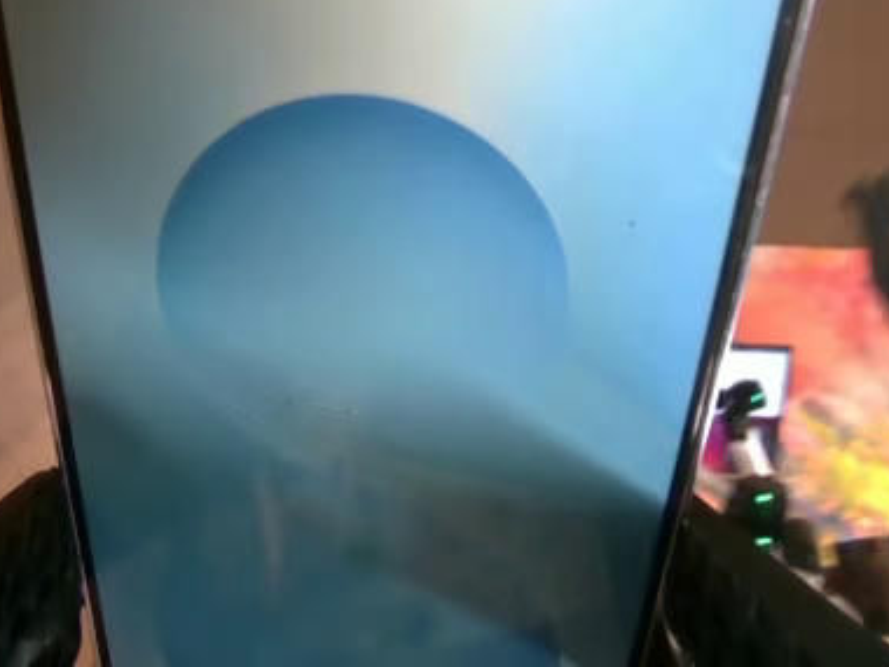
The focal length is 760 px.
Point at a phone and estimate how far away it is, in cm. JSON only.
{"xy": [396, 50], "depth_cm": 6.2}
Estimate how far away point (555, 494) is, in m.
0.08
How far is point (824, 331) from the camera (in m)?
2.41
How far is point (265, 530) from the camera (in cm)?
8.0
